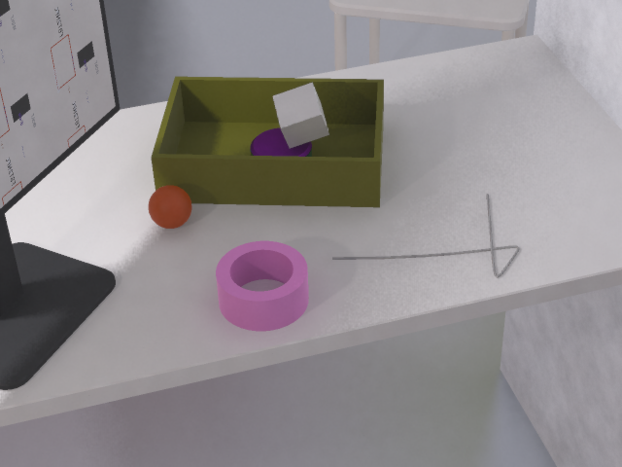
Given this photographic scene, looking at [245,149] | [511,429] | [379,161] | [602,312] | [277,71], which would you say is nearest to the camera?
[379,161]

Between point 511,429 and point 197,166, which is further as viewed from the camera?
point 511,429

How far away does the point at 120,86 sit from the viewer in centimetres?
332.2

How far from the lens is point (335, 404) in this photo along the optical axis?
2.384 m

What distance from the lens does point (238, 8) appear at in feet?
11.963

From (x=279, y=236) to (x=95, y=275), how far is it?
24.1 centimetres

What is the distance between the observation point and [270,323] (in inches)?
56.00

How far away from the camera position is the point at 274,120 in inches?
69.34

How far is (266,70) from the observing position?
3.364 metres

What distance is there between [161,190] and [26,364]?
301 mm

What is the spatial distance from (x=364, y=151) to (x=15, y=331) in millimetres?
558

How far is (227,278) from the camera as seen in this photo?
143.1 cm

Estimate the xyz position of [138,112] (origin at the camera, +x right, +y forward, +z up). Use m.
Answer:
(-0.258, 1.802, 0.181)

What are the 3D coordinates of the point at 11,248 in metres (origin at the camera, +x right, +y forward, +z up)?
(-0.355, 1.430, -0.018)

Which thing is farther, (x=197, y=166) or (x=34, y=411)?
(x=197, y=166)

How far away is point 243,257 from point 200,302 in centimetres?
7.6

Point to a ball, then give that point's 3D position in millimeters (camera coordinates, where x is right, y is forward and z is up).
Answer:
(169,206), at (-181, 1546, 34)

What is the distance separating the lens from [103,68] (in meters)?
1.486
